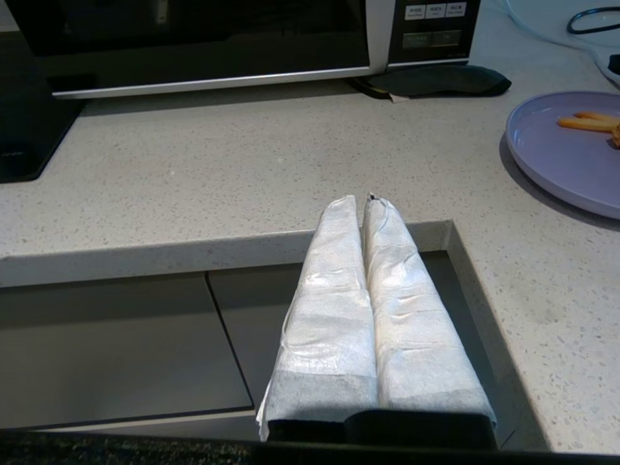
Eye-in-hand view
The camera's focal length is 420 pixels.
* **the surface at <432, 177> or the surface at <94, 97> farther away:** the surface at <94, 97>
* **distance between the plate at <575, 175> and the surface at <588, 144>:** 6.0 centimeters
* **Euclidean the surface at <280, 76>–the surface at <287, 141>:** 9.0 centimeters
* **the surface at <554, 412>/the plate at <575, 175> farther from lens:** the plate at <575, 175>
* **line length the surface at <432, 177> to the surface at <94, 97>:** 38.6 centimeters
* **the surface at <287, 141> distance from viewpoint:** 44.8 centimeters
* **distance between the surface at <478, 68> and the surface at <554, 412>:** 40.1 centimeters
